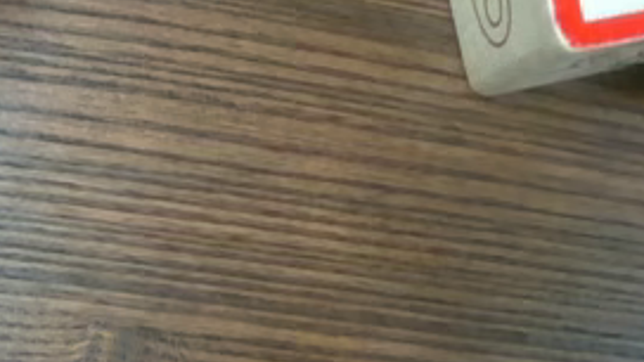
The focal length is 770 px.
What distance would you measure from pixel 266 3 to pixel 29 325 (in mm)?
59

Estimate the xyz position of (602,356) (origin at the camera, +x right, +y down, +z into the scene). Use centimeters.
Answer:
(4.4, 2.8, 12.0)

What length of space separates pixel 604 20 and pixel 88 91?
2.74 inches

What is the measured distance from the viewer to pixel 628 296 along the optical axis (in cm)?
12.1

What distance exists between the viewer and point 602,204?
12.2 centimetres

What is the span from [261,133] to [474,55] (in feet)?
0.11

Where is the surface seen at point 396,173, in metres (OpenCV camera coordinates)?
(0.011, -0.001, 0.118)

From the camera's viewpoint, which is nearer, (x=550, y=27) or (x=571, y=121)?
(x=550, y=27)

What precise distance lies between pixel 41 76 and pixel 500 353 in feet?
0.26

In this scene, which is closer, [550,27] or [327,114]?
[550,27]

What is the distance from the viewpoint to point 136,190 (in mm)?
112

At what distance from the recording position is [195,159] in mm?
114

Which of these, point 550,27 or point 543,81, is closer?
point 550,27

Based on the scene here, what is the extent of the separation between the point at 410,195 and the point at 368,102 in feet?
0.05

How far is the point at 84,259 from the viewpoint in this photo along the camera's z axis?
111 mm

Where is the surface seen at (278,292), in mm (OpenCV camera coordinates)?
(-7, 17, 114)

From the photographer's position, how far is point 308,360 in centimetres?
11.4

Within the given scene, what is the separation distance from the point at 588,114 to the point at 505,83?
0.72 inches

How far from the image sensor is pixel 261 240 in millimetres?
114

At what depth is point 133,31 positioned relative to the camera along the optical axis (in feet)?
0.37

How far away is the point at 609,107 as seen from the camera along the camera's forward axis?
0.403ft
